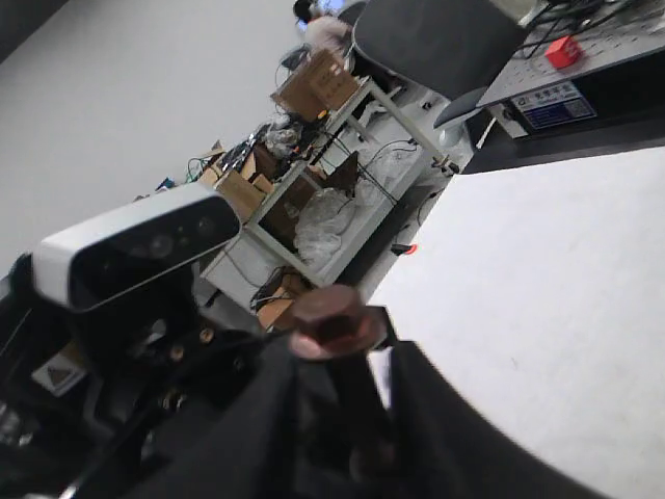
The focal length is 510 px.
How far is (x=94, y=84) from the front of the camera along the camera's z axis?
3300 millimetres

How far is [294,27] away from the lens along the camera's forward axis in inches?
142.27

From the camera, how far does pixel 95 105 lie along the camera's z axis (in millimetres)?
3314

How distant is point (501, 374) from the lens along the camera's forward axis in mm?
505

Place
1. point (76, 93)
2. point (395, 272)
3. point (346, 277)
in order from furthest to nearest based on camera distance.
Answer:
1. point (76, 93)
2. point (346, 277)
3. point (395, 272)

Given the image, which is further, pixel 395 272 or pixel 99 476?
pixel 395 272

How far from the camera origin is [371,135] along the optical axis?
304.3cm

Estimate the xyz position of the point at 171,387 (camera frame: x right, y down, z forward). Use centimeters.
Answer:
(-7.2, 6.9, 22.1)

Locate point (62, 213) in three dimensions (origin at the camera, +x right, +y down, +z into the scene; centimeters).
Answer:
(-178.3, -9.0, 333.0)

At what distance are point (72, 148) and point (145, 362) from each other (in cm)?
351.1

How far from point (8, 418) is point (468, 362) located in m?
0.44

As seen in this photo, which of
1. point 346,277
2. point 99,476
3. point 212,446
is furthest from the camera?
point 346,277

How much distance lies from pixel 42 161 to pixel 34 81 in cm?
49.1

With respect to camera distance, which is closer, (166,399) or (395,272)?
(166,399)

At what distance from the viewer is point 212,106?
11.583ft

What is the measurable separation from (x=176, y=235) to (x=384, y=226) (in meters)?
2.50

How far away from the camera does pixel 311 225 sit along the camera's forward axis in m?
2.57

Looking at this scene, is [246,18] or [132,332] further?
[246,18]

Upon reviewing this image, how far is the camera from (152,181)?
11.397 feet

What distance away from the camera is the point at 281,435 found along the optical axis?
9.7 cm

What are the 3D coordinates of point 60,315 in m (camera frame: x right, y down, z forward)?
(-0.113, 0.036, 0.209)

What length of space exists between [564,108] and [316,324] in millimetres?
744

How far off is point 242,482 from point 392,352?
0.157ft
